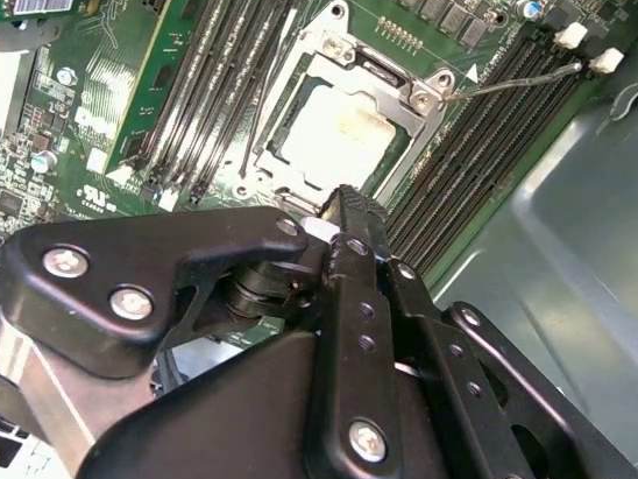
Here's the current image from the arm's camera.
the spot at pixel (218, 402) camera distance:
6 cm.
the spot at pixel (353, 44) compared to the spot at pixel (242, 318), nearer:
The spot at pixel (242, 318).
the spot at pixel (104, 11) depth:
19 cm.
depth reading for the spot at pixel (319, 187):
23 cm.
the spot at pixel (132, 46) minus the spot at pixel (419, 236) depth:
-4 cm.
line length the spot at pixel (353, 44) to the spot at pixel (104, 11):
11 cm.
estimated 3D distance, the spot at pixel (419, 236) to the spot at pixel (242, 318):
16 cm.
